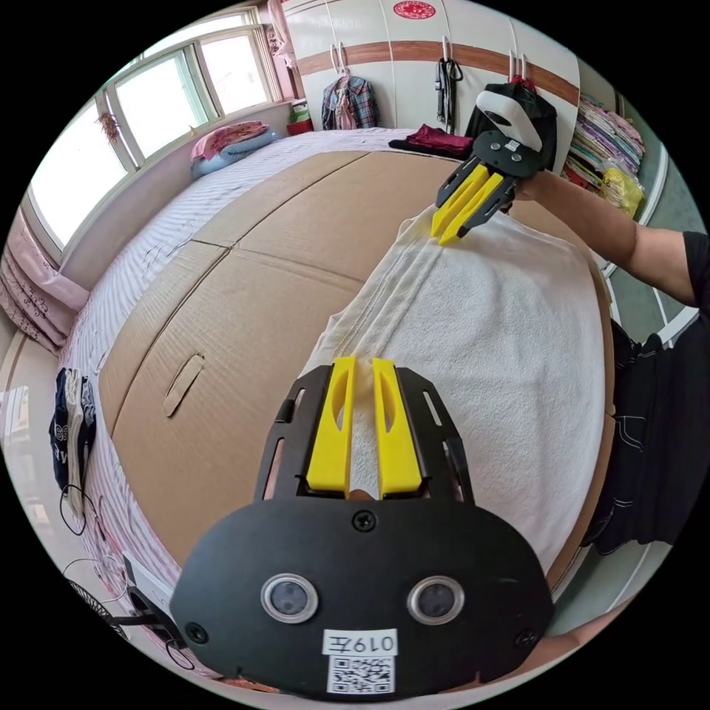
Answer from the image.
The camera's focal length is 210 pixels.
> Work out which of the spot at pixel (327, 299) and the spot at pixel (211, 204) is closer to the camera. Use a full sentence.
Looking at the spot at pixel (327, 299) and the spot at pixel (211, 204), the camera sits closer to the spot at pixel (327, 299).
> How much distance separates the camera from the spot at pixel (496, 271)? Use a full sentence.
The camera depth at the spot at pixel (496, 271) is 31.7 cm.
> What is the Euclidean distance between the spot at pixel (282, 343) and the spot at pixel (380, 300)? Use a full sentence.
The spot at pixel (282, 343) and the spot at pixel (380, 300) are 16.7 cm apart.
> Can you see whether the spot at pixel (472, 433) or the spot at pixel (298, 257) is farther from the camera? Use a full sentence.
Of the pair the spot at pixel (472, 433) and the spot at pixel (298, 257), the one farther out is the spot at pixel (298, 257).
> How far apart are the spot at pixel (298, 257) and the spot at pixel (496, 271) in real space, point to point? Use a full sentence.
The straight-line distance between the spot at pixel (298, 257) and the spot at pixel (496, 271) is 39.4 cm.
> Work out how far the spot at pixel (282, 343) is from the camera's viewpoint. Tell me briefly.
The depth of the spot at pixel (282, 343) is 31.6 cm.
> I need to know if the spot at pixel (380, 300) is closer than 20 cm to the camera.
Nope.
